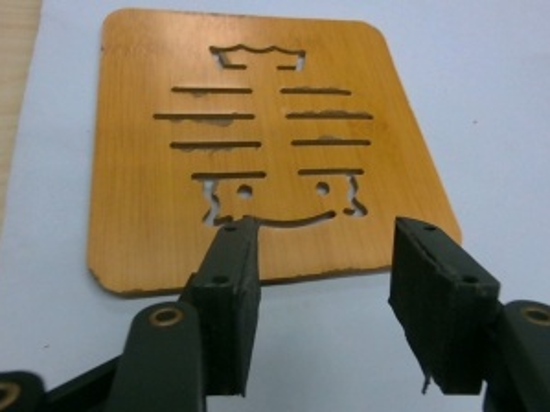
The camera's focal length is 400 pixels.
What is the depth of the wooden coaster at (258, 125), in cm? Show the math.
Physical size ≈ 13.9 cm
Edge pixels: (96, 152), (427, 152)
Size in pixels = 427 − 96 = 331 px
Depth = focal length × physical size / size in pixels = 400 × 13.9 / 331 = 16.8 cm
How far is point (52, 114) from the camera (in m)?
0.158
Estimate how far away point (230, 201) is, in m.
0.151
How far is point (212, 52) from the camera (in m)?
0.191
